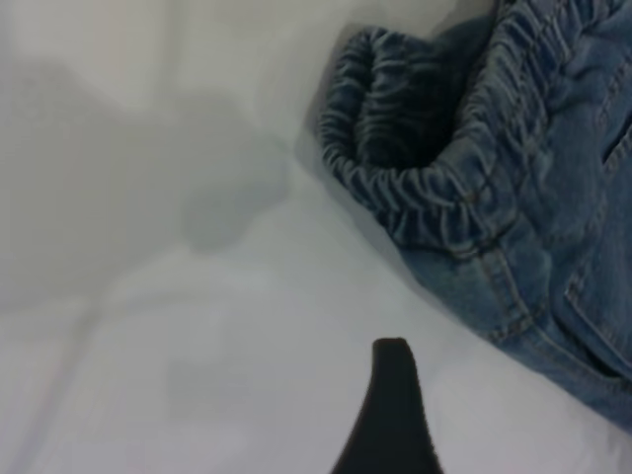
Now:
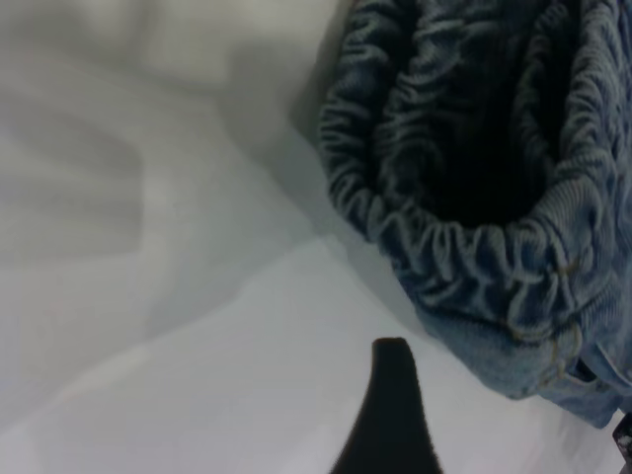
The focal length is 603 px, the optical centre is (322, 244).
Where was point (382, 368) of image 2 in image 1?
on the gripper
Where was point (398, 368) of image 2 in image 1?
on the gripper
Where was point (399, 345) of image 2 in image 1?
on the gripper
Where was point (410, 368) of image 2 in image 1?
on the gripper
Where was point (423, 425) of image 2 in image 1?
on the gripper
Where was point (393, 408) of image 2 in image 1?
on the gripper
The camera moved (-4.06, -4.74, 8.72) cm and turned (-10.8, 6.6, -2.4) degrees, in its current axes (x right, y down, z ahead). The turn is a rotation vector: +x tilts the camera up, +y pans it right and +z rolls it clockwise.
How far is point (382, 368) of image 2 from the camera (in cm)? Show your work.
Match in image 1: it moves with the camera, so can't triangulate
Depth by eye ≈ 11.1 cm
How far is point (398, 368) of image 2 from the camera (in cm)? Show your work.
Match in image 1: it moves with the camera, so can't triangulate
Depth by eye ≈ 11.0 cm
